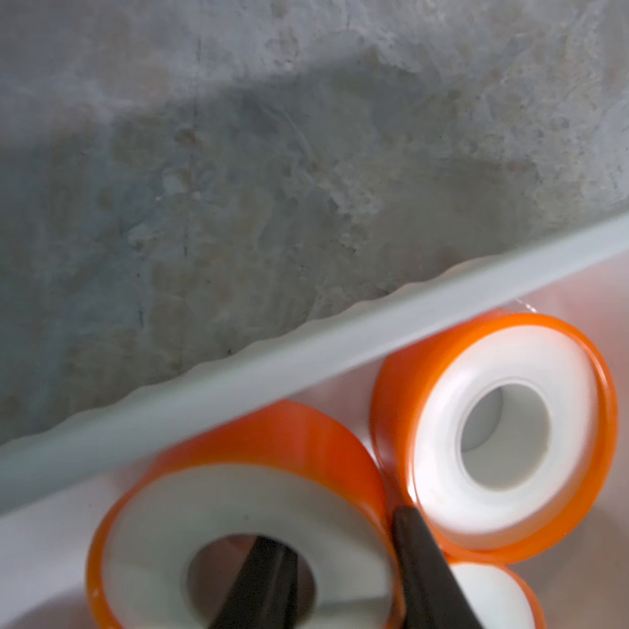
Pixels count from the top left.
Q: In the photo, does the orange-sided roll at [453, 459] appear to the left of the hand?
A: No.
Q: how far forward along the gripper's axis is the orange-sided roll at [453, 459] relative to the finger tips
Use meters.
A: 0.010 m along the approach axis.
